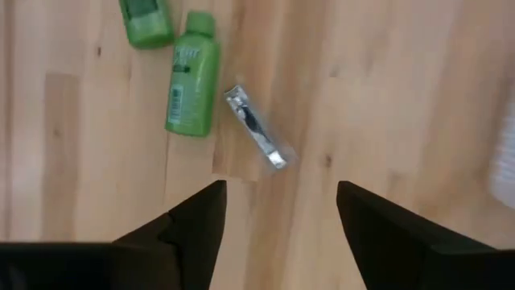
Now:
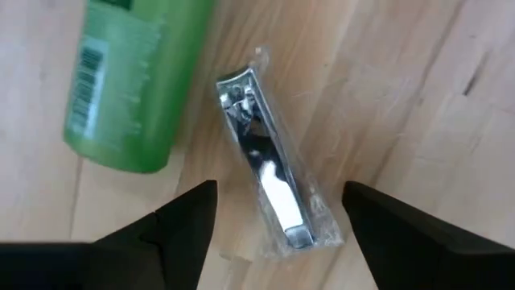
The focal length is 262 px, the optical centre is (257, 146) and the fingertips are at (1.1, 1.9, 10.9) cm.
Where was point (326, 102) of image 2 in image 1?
[274, 92]
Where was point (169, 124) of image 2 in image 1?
[208, 113]
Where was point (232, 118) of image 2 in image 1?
[233, 105]
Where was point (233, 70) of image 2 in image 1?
[230, 86]
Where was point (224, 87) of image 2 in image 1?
[227, 94]
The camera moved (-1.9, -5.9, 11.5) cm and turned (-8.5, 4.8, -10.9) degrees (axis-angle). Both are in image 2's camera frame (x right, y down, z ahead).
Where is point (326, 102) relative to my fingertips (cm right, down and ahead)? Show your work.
Same point in image 1: (274, 92)
Lens distortion: small
With the camera's turn undone = (274, 92) rotated by (8.5, -4.8, 10.9) degrees = (266, 53)
Shift in x = 266 - 326 = -60 px
Pixels from centre = 266 - 257 = 9 px
Depth = (focal length * move right - pixels from centre * move ahead) / shift = (262 * (-1.9) - 9 * 11.5) / (-60) = (-497.8 - 103.5) / (-60) = -601.3 / (-60) = 10.0 cm
Right of the camera = (x - centre x) * depth / focal length = (326 - 257) * 10.0 / 262 = 2.6 cm
Down from the camera = (y - centre y) * depth / focal length = (102 - 146) * 10.0 / 262 = -1.7 cm
From the fingertips = (right, down, depth) - fingertips = (2.6, -1.7, 10.0) - (1.1, 1.9, 10.9) = (1.5, -3.6, -0.9) cm
Would closing now pinch that exact spot? no
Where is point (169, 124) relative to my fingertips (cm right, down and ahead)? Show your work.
Same point in image 1: (208, 113)
Lens distortion: small
With the camera's turn undone = (208, 113) rotated by (8.5, -4.8, 10.9) degrees = (194, 60)
Shift in y = 60 - 124 = -64 px
Pixels from centre = 60 - 146 = -86 px
Depth = (focal length * move down - pixels from centre * move ahead) / shift = (262 * (-5.9) - (-86) * 11.5) / (-64) = (-1545.8 - (-989)) / (-64) = -556.8 / (-64) = 8.7 cm
Right of the camera = (x - centre x) * depth / focal length = (169 - 257) * 8.7 / 262 = -2.9 cm
Down from the camera = (y - centre y) * depth / focal length = (124 - 146) * 8.7 / 262 = -0.7 cm
From the fingertips = (right, down, depth) - fingertips = (-2.9, -0.7, 8.7) - (1.1, 1.9, 10.9) = (-4.0, -2.6, -2.2) cm
Would closing now pinch that exact spot? no
